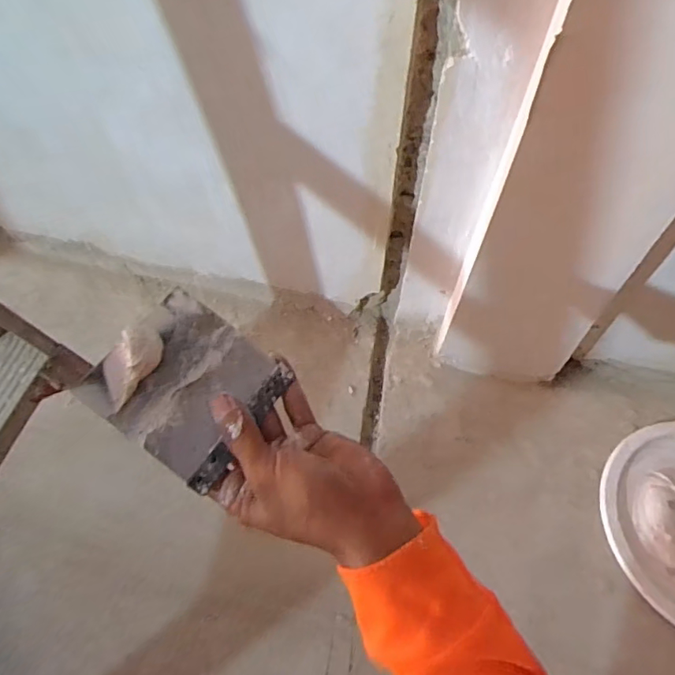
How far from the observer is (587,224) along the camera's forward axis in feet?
1.79

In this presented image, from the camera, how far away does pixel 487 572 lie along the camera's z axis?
0.72m

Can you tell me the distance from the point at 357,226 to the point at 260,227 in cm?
16.1

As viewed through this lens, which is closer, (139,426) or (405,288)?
(139,426)

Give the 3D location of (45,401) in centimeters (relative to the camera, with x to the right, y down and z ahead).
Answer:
(-32.6, 7.2, 56.7)

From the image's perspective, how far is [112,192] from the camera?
821 millimetres

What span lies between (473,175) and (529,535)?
50.6 cm

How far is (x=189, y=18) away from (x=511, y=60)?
1.080ft

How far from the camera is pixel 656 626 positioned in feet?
2.11

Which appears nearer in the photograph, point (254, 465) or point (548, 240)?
point (254, 465)

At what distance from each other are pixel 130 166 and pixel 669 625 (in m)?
0.96

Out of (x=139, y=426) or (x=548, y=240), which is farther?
(x=548, y=240)

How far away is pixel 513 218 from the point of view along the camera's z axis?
1.814 ft

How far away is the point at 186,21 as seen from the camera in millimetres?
531

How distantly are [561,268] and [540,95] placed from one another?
0.780 ft

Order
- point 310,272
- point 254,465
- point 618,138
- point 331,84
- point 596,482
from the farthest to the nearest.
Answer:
point 310,272
point 596,482
point 331,84
point 618,138
point 254,465

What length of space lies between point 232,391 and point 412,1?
0.38 m

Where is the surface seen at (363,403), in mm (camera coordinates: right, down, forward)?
(42, 105, 813)

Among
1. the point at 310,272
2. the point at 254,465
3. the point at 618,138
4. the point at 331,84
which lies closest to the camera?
the point at 254,465

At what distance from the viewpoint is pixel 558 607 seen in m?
0.68

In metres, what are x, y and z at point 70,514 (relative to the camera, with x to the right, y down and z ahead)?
(-0.400, 0.266, 0.763)

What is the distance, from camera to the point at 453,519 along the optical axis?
29.19 inches

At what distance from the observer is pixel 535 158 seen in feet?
1.59
